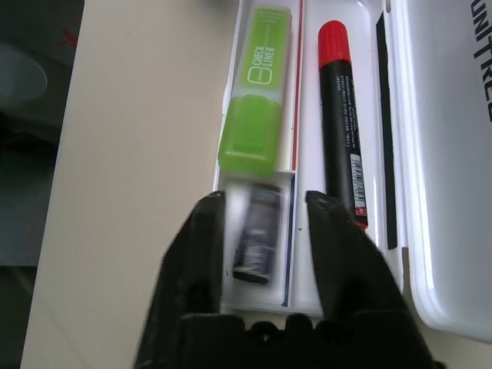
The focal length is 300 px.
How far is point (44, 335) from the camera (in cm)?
13.5
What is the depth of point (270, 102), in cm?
14.4
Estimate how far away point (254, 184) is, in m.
0.15
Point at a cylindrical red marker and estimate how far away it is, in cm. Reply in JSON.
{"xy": [344, 176], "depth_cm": 14.3}
